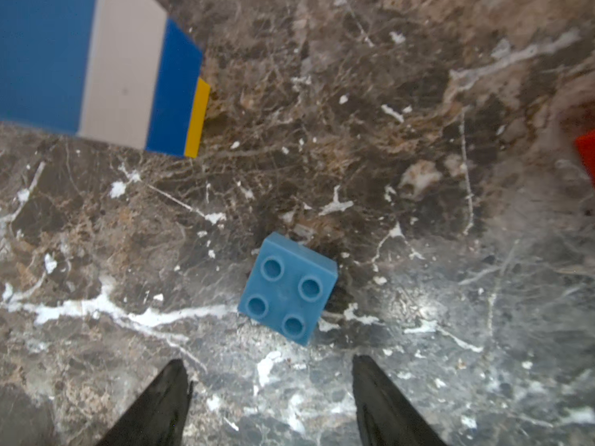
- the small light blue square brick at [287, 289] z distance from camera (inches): 4
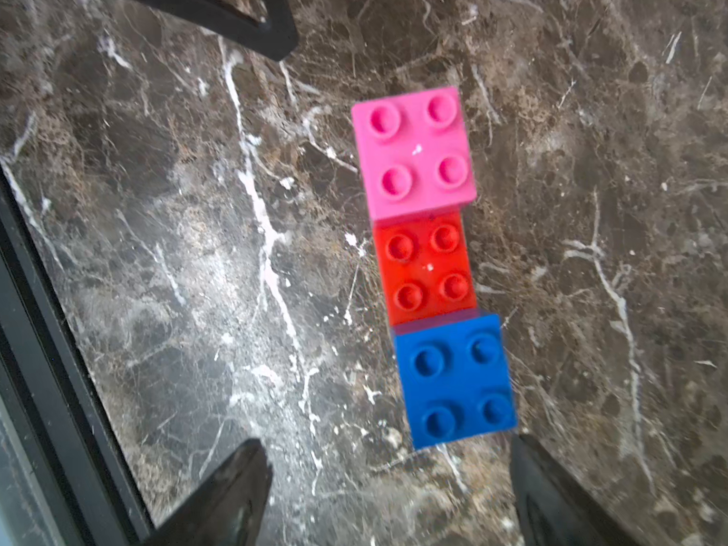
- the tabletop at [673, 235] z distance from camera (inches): 9
